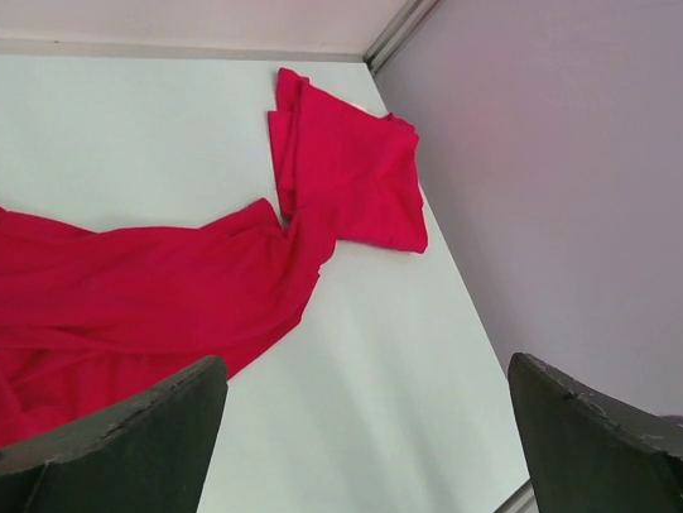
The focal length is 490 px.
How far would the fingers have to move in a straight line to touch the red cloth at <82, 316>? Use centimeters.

The red cloth at <82, 316> is 38.8 cm away.

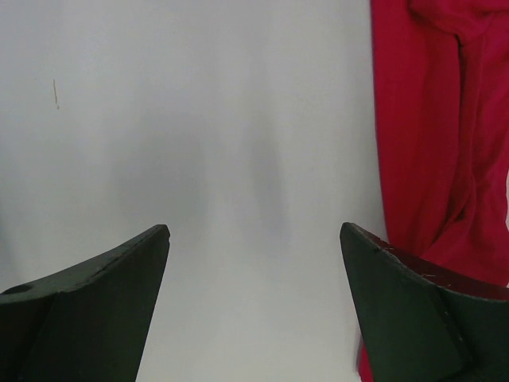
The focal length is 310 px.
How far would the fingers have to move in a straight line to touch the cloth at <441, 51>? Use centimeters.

The cloth at <441, 51> is 28.6 cm away.

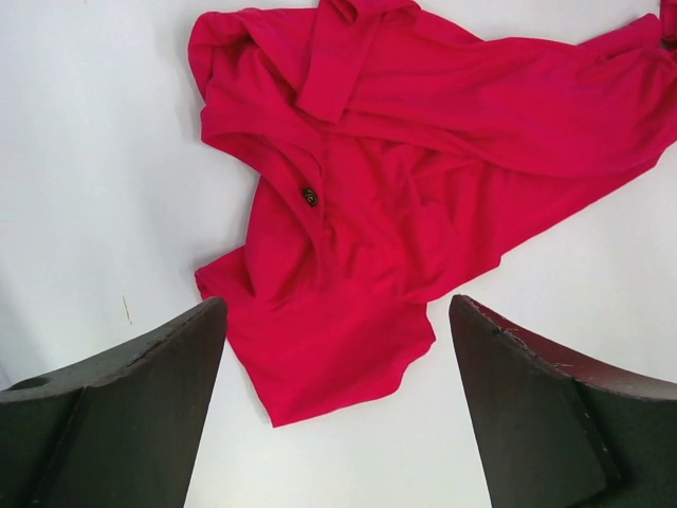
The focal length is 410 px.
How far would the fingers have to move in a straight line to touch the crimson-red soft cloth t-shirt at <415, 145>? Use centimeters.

The crimson-red soft cloth t-shirt at <415, 145> is 27.3 cm away.

